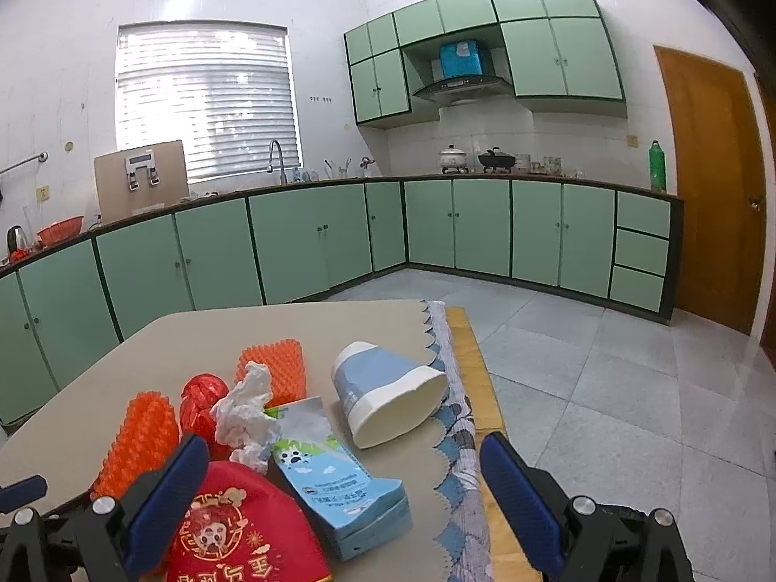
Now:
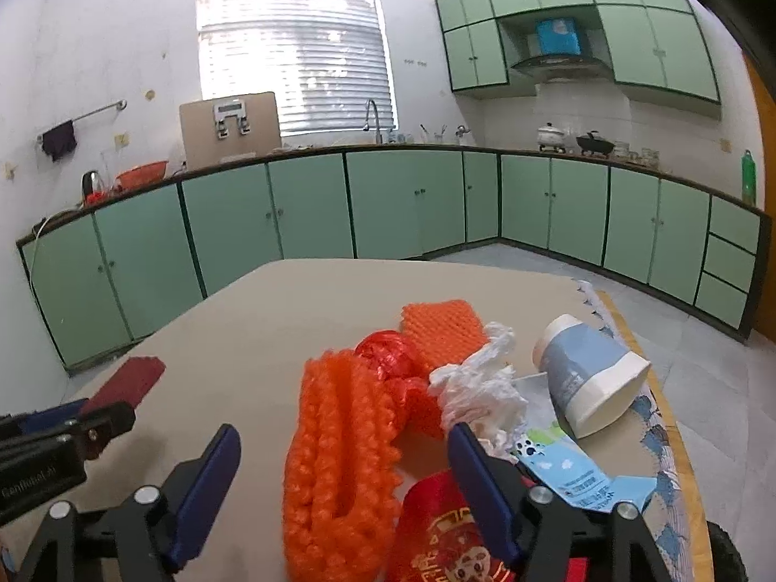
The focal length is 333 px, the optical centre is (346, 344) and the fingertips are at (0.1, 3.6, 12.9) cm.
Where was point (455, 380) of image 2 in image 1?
[219, 407]
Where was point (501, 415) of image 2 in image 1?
[255, 431]
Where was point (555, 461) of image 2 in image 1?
[317, 467]
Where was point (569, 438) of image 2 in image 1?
[342, 448]
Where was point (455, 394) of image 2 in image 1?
[218, 418]
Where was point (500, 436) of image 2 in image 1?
[248, 447]
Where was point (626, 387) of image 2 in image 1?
[398, 401]
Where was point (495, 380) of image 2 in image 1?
[244, 405]
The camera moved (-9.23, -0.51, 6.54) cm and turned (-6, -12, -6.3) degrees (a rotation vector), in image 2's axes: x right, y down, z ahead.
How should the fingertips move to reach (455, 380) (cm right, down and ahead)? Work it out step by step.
Match in image 1: (219, 407)
Lens distortion: too large to triangulate
Depth ~ 15.2 cm
Right of the camera ~ 5.2 cm
Down from the camera ~ 1.7 cm
Offset = (right, down, depth) - fingertips = (5.2, 1.7, 15.2) - (0.1, 3.6, 12.9) = (5.1, -1.9, 2.3) cm
Between the fingers? no
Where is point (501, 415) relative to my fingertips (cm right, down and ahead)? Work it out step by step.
Match in image 1: (255, 431)
Lens distortion: too large to triangulate
Depth ~ 14.3 cm
Right of the camera ~ 7.4 cm
Down from the camera ~ 3.4 cm
Offset = (right, down, depth) - fingertips = (7.4, 3.4, 14.3) - (0.1, 3.6, 12.9) = (7.3, -0.2, 1.4) cm
Between the fingers? no
